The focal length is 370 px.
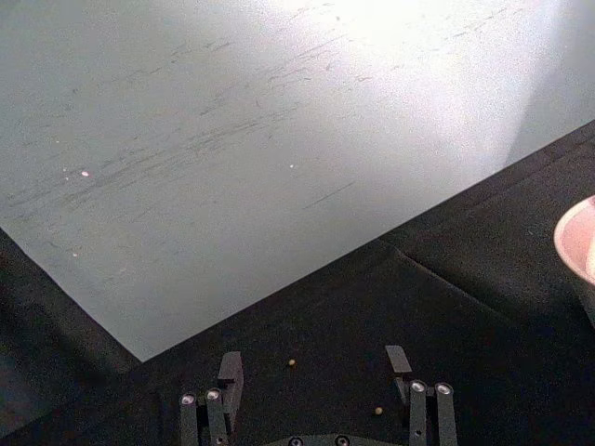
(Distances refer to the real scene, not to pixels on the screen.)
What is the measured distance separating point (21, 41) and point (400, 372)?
2.142 ft

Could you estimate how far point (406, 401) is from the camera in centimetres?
14.1

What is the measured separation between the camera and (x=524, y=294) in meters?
0.302

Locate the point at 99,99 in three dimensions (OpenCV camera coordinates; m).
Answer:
(-0.313, -0.184, 0.568)

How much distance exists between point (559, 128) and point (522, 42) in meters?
0.259

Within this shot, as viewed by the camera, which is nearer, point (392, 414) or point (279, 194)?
point (392, 414)

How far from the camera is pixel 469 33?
29.34 inches

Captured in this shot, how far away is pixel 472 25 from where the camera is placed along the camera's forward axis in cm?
74.2

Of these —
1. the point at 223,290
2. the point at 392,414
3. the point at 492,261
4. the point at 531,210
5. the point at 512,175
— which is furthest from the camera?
the point at 223,290

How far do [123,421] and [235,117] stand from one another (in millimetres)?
479

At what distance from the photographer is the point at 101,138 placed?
0.585 m

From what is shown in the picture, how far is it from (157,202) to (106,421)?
37.7cm

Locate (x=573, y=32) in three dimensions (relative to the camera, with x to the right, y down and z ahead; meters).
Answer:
(0.630, -0.424, 0.834)

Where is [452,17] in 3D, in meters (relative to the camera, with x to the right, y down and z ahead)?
(0.305, -0.399, 0.722)

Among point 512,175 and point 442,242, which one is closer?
point 442,242

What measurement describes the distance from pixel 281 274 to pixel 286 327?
0.406 m

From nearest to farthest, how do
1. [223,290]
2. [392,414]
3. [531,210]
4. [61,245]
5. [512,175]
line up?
[392,414] < [531,210] < [512,175] < [61,245] < [223,290]

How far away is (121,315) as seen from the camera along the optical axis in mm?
680

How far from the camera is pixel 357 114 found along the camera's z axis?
0.717 metres

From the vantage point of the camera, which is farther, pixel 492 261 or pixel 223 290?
pixel 223 290

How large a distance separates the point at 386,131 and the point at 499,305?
0.514m

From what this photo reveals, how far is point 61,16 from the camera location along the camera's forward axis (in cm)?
52.5

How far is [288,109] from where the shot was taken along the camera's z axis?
26.32 inches
